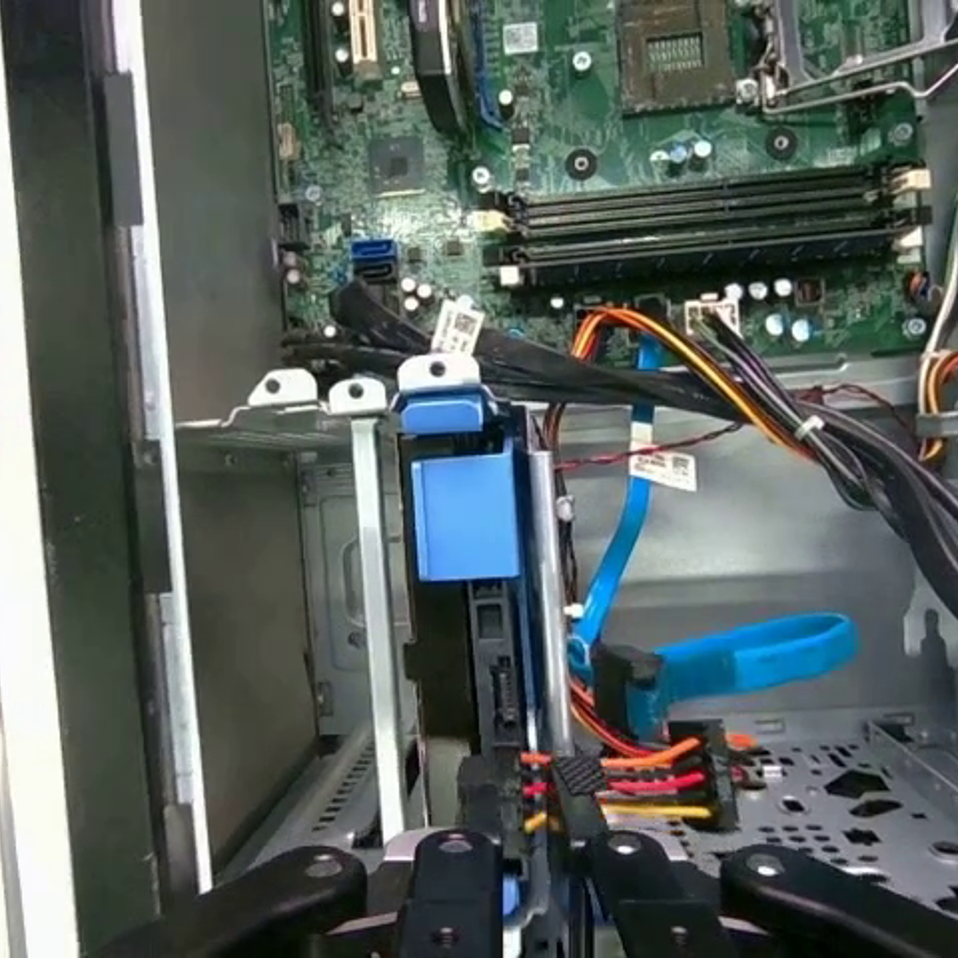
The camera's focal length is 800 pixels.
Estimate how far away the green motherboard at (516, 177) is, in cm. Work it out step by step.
Physical size ≈ 23.0 cm
Opposite edges: (278, 177), (891, 177)
Size in pixels = 891 - 278 = 613 px
Distance from the camera = focal length × physical size / size in pixels = 800 × 23.0 / 613 = 30.0 cm
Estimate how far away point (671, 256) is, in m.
0.277
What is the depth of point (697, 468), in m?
0.320
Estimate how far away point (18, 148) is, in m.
0.159
